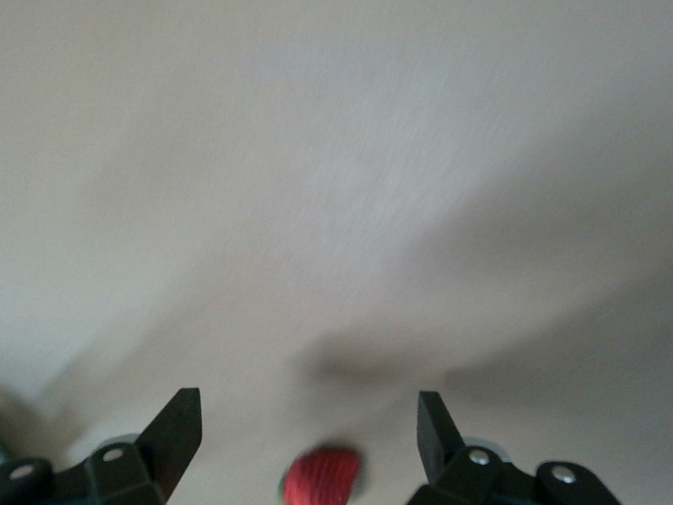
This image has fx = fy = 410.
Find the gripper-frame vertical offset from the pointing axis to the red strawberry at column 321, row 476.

It's 4.9 centimetres down.

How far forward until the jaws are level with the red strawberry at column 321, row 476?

That'd be 2.4 centimetres.

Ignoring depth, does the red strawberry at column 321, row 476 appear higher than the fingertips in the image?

No.

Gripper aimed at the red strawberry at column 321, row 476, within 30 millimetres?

No

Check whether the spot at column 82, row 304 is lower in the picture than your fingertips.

No.

